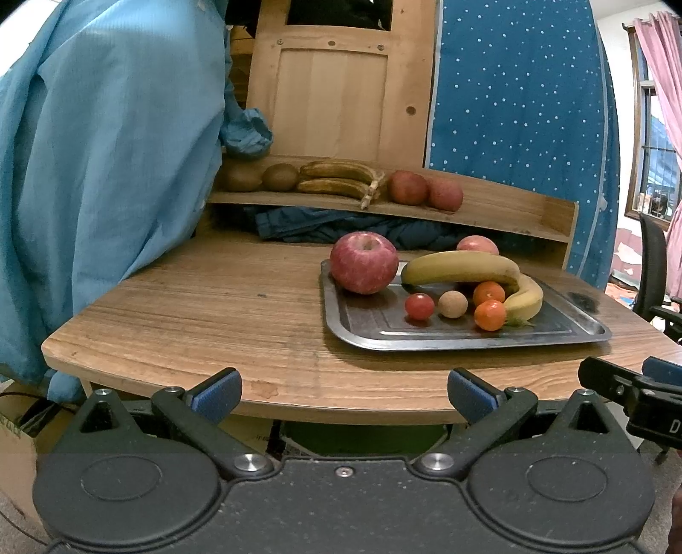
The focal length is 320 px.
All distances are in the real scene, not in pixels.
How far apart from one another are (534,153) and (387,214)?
1.240 feet

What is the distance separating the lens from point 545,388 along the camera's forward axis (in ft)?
0.619

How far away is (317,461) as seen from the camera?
61mm

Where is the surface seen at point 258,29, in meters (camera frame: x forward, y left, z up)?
(0.438, 0.163, 0.507)

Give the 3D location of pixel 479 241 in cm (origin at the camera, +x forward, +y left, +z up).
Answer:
(33.9, -15.5, 6.0)

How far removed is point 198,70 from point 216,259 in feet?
0.902

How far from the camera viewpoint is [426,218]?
0.481 metres

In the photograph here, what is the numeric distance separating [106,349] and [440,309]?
10.87 inches

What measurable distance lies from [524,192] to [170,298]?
0.655 metres

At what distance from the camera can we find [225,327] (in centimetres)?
23.0

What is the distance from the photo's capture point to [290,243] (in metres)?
0.469

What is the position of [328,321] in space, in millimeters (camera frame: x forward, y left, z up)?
(230, 11, -20)

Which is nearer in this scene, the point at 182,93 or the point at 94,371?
the point at 94,371

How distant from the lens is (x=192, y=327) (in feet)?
0.725

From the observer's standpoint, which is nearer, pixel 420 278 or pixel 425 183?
pixel 420 278

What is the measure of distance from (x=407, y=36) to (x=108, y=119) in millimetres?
526

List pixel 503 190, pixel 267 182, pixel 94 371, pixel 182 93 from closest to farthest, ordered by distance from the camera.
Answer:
pixel 94 371, pixel 182 93, pixel 267 182, pixel 503 190

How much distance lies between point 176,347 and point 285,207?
31.6cm

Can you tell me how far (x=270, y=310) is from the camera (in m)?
0.264

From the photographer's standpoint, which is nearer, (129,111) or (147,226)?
(129,111)

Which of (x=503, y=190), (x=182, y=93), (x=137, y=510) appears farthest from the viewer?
(x=503, y=190)

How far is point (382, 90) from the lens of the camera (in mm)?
503

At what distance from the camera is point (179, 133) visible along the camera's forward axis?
316mm
